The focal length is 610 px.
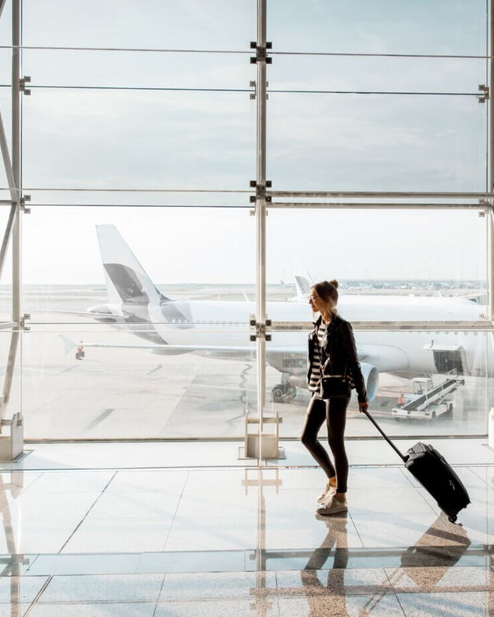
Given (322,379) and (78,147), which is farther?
(78,147)

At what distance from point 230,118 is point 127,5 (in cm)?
120

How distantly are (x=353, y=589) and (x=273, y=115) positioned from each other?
3551 millimetres

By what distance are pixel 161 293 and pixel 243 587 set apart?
3.03 meters

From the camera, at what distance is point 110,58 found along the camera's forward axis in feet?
15.7

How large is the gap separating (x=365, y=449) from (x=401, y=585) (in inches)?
85.5

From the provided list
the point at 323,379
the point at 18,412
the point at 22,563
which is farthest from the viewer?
the point at 18,412

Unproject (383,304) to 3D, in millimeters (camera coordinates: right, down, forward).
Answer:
(1181, -37, 5268)

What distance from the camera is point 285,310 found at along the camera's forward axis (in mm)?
4918

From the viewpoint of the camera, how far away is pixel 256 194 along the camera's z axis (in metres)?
4.56

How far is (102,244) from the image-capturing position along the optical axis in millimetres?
5085

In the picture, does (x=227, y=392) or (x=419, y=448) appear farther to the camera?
(x=227, y=392)

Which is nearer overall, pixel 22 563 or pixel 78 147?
pixel 22 563

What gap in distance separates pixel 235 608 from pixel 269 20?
4.21 m

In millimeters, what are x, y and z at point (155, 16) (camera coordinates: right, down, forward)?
(-728, -2323, 4802)

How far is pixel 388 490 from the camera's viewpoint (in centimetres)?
378

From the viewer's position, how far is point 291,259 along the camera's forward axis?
16.5ft

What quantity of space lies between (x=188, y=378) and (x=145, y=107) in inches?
93.5

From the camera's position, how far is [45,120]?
4.80 metres

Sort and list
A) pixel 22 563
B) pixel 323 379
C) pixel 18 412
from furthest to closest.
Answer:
pixel 18 412, pixel 323 379, pixel 22 563

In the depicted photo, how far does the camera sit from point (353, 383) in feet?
10.8

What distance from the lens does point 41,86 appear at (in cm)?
475

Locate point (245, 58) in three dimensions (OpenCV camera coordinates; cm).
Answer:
(-1, -192, 466)
